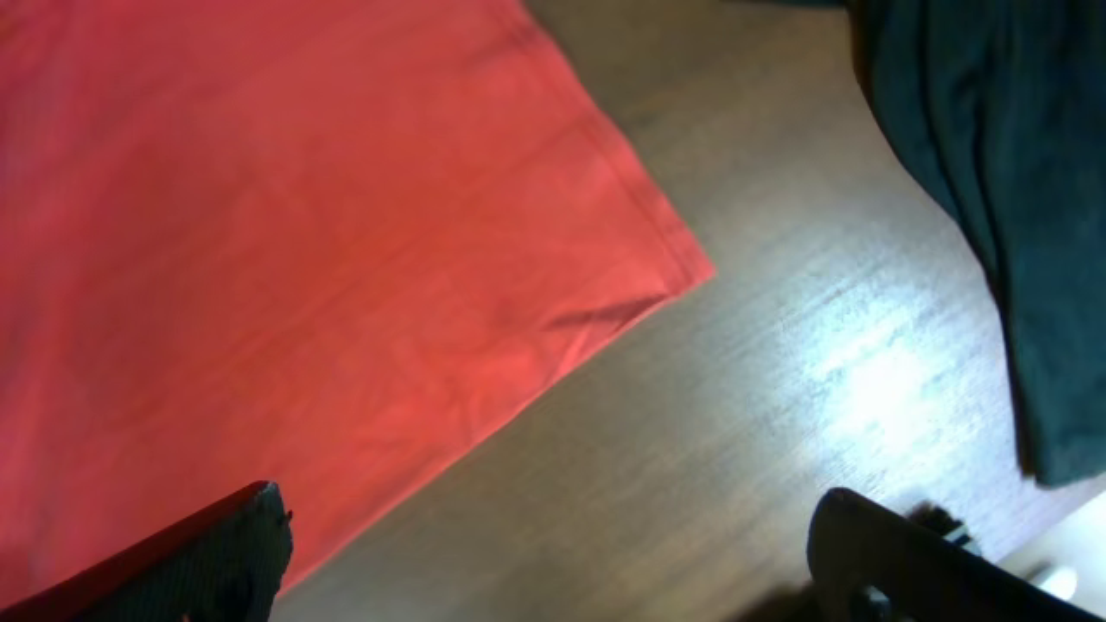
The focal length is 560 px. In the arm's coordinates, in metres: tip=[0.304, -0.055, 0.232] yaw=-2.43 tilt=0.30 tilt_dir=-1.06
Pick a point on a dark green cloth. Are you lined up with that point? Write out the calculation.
Dark green cloth: pixel (980, 68)
Spot straight below the gripper: (524, 314)
Gap right in the picture ≈ 0.260 m
Gap up in the picture ≈ 0.143 m
Picture right, in the arm's axes = (cos(yaw), sin(yaw)) = (cos(-2.43), sin(-2.43)) = (-0.757, -0.653)
Picture up, in the arm's axes = (-sin(yaw), cos(yaw)) = (0.653, -0.757)
Move = gap right × picture right + gap up × picture up = 0.260 × (-0.757, -0.653) + 0.143 × (0.653, -0.757) = (-0.103, -0.278) m
Target = tip + move = (0.304, -0.055) + (-0.103, -0.278) = (0.201, -0.333) m
Length of the move = √((-0.103)² + (-0.278)²) = 0.296 m
Lined up (within 0.02 m)? 0.296 ≥ 0.02, so no
